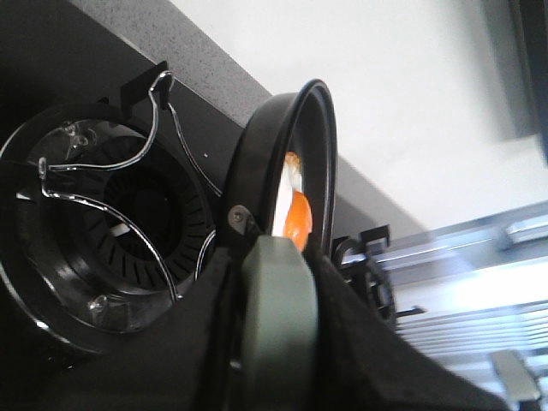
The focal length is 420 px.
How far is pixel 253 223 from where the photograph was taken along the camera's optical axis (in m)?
0.15

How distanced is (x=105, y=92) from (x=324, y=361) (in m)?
0.31

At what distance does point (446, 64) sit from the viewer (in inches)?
21.78

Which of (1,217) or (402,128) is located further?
(402,128)

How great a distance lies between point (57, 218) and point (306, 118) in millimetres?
156

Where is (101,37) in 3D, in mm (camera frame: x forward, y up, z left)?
(349, 124, 142)

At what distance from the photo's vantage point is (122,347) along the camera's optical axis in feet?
0.22

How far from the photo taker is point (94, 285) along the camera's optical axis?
259 millimetres

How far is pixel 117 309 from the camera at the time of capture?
0.897 ft

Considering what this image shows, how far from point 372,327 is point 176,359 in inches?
1.46

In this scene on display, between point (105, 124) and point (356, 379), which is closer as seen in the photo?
point (356, 379)

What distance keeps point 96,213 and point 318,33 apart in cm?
34.3

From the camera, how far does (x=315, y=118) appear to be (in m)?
0.25

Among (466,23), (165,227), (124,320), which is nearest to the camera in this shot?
(124,320)

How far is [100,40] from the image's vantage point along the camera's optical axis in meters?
0.35

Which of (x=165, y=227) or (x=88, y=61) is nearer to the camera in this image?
(x=165, y=227)

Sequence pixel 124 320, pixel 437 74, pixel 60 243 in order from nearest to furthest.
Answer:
pixel 60 243 < pixel 124 320 < pixel 437 74

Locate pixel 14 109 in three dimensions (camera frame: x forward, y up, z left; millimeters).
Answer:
(267, 50, 163)

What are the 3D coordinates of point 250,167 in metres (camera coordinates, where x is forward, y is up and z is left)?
(0.162, 0.008, 0.009)

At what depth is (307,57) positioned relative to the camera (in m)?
0.53

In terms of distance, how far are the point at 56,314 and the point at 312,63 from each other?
0.41m

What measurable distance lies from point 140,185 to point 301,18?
11.13 inches

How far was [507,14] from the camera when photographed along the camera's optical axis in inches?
19.18
